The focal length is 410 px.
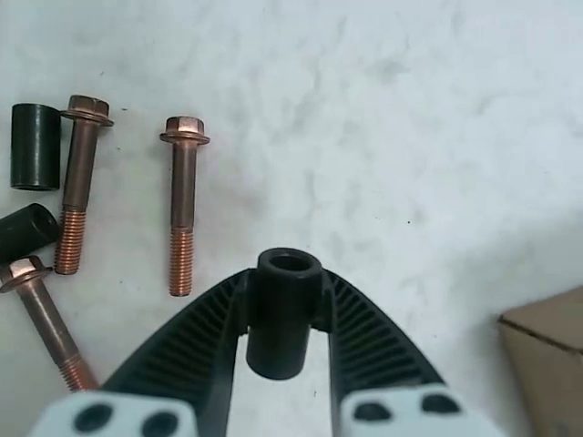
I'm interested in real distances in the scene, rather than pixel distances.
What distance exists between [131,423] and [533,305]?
16.2 centimetres

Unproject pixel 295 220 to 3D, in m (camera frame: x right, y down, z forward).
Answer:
(-0.002, 0.001, 0.176)

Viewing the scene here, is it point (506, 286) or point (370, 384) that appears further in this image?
point (506, 286)

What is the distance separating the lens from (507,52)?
0.585 ft

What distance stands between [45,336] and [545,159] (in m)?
0.22

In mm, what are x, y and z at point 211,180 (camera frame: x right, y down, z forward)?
(-38, -16, 176)

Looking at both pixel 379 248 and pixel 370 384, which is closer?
pixel 370 384

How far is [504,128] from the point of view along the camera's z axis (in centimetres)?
17.7

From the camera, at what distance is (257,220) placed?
0.18m

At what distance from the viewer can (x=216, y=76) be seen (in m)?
0.18

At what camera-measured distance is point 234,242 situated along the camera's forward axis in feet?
0.58

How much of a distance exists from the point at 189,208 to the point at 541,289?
0.498 ft

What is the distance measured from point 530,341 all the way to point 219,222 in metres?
0.13

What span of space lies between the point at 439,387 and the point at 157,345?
61mm

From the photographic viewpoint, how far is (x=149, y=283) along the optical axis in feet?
0.57

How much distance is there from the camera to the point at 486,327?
175mm

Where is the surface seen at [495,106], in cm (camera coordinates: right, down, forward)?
(8.4, -4.9, 17.8)

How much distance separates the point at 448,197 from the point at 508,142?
0.04m

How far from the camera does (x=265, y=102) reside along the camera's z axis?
0.18 m

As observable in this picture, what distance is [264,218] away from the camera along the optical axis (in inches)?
6.92

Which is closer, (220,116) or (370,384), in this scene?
(370,384)
